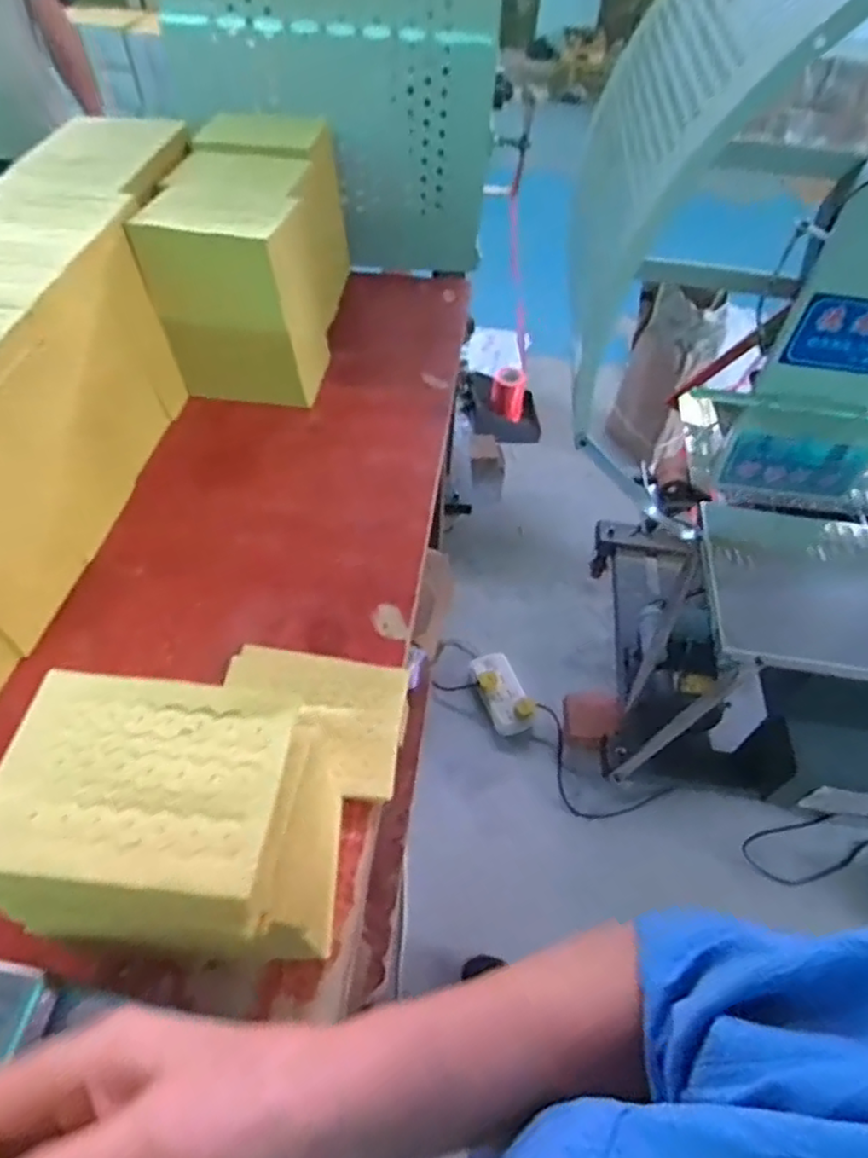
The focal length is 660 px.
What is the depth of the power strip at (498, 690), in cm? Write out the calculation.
Opposite edges: (487, 654), (521, 733)
True span ≈ 20.9 cm
Apparent span = √((521 - 487)² + (733 - 654)²) = 86 px
Depth = focal length · true span / apparent span = 660 · 20.9 / 86 = 160.4 cm
